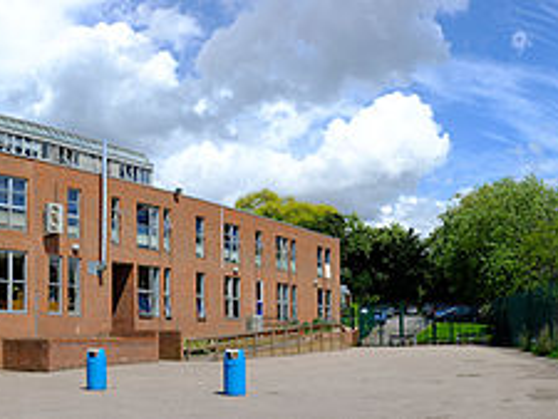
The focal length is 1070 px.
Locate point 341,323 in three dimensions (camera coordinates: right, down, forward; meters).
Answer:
(3.03, 5.60, 52.67)

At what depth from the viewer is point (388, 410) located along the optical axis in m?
13.5

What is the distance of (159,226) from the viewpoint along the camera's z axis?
37.6m

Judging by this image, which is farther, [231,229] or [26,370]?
[231,229]

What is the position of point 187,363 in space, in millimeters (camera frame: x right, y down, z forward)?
(-2677, 4474, 31107)

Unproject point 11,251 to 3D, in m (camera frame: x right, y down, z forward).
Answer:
(-7.54, 1.19, 29.93)

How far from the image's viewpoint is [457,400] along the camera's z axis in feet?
48.5

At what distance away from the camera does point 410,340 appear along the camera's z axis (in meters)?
51.7

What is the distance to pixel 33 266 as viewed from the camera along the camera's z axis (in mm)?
30588

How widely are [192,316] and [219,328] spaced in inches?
99.0

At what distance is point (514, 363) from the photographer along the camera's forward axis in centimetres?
2538

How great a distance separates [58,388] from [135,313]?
1646 centimetres

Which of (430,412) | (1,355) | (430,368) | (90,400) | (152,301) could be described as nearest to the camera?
(430,412)

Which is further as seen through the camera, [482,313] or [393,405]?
[482,313]

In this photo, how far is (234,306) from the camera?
4381cm

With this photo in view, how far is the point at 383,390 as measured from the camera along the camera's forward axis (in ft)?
56.2

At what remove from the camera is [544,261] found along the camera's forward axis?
46446 millimetres

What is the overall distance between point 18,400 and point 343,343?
102 feet

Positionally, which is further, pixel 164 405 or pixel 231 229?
pixel 231 229

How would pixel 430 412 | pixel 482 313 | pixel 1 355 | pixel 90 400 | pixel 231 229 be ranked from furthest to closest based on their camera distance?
pixel 482 313 → pixel 231 229 → pixel 1 355 → pixel 90 400 → pixel 430 412

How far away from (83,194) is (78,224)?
96 cm

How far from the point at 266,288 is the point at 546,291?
17.7 metres

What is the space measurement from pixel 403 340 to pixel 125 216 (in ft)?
64.8
